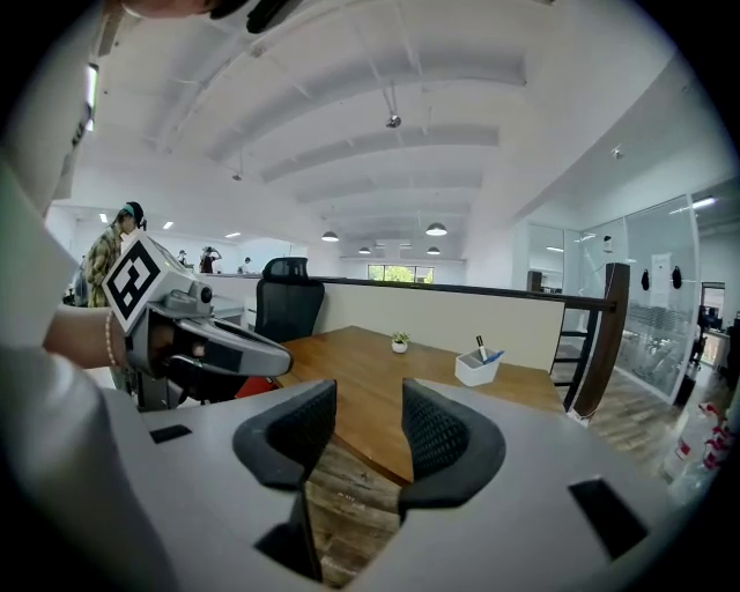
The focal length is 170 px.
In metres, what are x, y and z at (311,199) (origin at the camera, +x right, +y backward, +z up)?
(-1.772, -4.909, 2.905)

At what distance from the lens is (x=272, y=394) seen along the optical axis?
0.07 meters

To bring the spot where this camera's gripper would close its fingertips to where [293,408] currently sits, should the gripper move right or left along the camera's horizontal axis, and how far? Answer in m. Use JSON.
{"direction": "left", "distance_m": 0.023}

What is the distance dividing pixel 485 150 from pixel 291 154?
4.00m

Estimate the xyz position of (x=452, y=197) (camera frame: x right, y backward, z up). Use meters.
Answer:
(2.314, -4.192, 2.641)

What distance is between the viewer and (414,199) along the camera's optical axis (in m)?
4.61

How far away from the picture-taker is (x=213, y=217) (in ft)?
10.83

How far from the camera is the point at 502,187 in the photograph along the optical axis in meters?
2.48

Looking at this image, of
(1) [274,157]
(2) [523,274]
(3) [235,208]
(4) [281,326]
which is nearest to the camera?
(4) [281,326]

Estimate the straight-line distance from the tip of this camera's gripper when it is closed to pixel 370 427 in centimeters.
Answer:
30.5

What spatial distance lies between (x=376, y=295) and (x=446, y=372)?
23.30 inches

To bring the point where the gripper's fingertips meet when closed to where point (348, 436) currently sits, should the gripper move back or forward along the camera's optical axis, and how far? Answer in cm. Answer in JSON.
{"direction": "forward", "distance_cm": 17.6}

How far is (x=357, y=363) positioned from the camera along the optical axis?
599 millimetres

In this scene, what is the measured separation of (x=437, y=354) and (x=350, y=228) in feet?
20.10

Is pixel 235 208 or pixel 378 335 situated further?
pixel 235 208

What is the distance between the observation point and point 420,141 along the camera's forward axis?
2.66m

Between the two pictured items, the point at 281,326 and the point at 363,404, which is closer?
the point at 363,404

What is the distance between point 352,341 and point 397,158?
3949 millimetres

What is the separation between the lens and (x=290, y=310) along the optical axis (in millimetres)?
1057

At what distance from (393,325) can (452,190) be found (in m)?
4.57

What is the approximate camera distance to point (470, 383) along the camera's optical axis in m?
0.45

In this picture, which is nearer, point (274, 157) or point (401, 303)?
point (401, 303)

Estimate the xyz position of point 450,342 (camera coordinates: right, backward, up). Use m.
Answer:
(0.450, -0.892, -0.276)

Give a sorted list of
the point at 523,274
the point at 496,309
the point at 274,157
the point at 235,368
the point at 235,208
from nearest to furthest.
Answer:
1. the point at 235,368
2. the point at 496,309
3. the point at 523,274
4. the point at 274,157
5. the point at 235,208

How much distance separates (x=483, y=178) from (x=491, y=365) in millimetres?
4632

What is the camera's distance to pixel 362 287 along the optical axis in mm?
1050

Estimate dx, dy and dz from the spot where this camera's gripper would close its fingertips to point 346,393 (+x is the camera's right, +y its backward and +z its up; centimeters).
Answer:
(-5.2, -31.6, -21.4)
